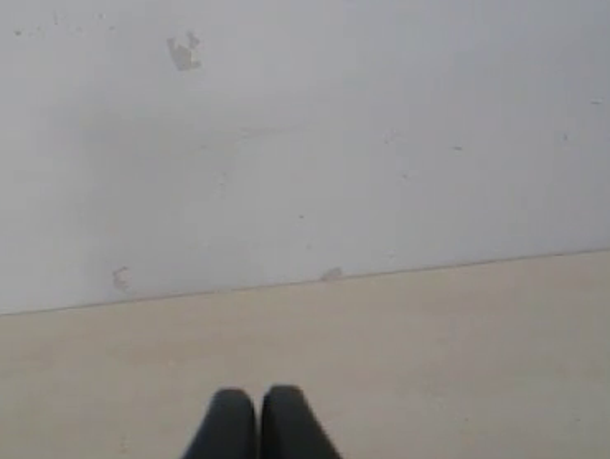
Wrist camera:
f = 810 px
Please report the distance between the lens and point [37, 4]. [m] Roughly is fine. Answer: 0.65 meters
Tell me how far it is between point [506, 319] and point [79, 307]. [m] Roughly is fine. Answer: 0.42 meters
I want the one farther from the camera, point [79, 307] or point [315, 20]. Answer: point [79, 307]
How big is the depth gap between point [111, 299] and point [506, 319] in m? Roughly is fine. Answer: 0.16 meters
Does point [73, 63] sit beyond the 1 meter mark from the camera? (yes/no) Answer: no
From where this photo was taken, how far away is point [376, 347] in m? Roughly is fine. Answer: 0.63 meters
